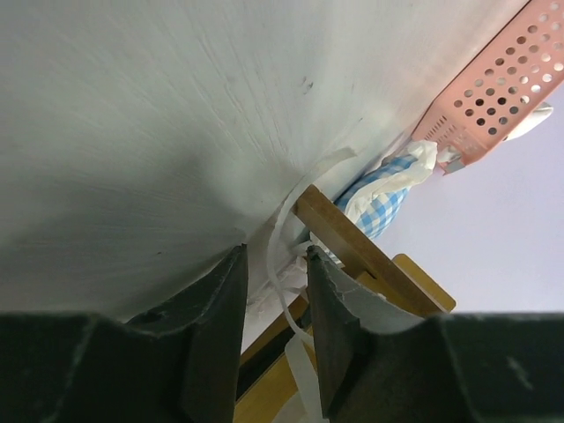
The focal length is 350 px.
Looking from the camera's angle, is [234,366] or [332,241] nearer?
[234,366]

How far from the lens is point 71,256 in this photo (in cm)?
6.3

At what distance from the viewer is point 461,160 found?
0.388 m

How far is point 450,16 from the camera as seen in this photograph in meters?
0.152

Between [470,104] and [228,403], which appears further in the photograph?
[470,104]

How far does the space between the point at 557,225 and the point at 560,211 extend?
2.2 centimetres

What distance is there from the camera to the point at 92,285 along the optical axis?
0.078m

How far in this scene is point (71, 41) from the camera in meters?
0.035

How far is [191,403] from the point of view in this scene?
0.064 metres

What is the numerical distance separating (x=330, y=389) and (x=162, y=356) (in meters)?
0.049

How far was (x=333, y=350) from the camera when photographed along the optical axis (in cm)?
7.8

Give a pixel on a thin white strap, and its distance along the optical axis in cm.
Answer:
(322, 164), 16.1 cm

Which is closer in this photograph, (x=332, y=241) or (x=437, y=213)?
(x=332, y=241)

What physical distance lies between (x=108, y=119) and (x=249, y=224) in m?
0.100

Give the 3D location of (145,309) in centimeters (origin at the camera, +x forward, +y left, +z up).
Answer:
(12.1, 4.8, -3.4)

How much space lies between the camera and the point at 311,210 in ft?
0.537

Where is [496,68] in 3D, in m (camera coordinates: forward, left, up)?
(0.327, -0.206, 0.139)

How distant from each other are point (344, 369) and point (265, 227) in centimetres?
11.3
